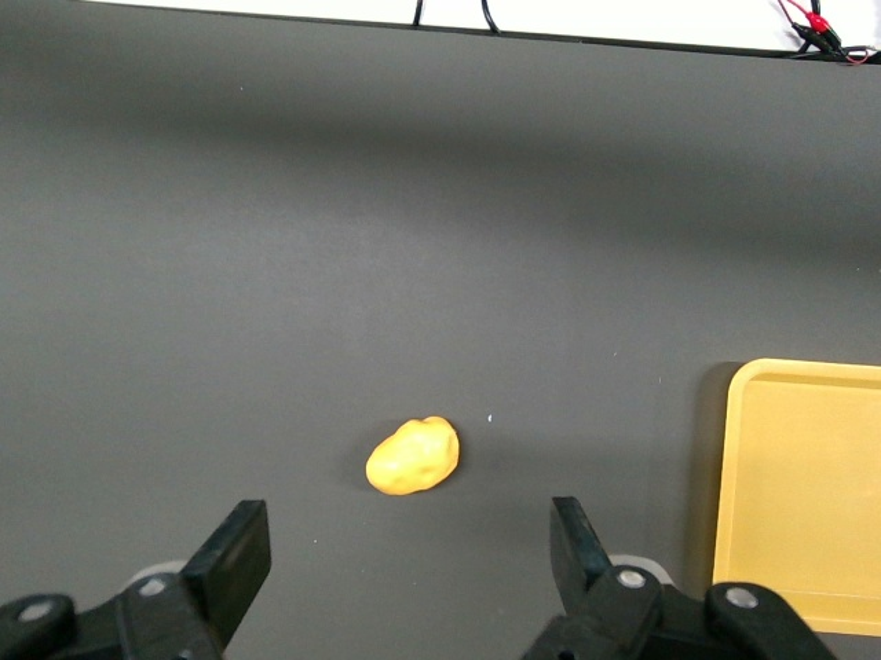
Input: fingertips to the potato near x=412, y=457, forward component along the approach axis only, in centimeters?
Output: 32.6 centimeters
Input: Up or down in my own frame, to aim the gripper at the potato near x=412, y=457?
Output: down
